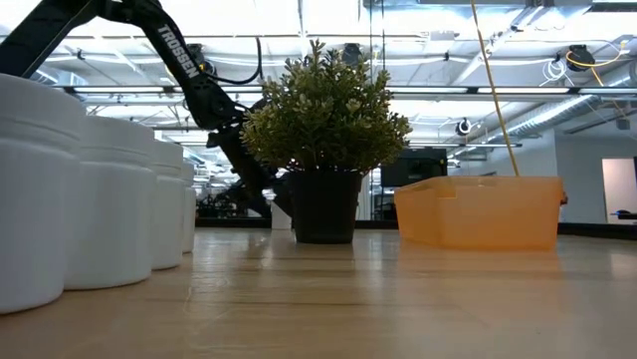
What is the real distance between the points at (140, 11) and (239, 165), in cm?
28.3
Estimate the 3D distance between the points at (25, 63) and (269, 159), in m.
0.370
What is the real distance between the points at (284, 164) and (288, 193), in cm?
10.8
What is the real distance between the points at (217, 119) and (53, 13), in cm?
25.2
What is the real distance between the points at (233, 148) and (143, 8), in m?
0.253
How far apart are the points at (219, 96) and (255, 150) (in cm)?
11.3
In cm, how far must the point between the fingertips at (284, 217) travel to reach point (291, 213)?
5.1
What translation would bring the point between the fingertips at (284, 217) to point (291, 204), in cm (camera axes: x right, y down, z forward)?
1.9, -3.1, -5.0
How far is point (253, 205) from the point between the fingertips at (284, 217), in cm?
6.9
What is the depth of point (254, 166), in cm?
60.2
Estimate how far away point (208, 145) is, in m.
0.579
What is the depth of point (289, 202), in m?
0.627
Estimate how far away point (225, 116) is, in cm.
55.9
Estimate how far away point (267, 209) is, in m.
0.697
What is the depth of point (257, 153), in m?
0.609
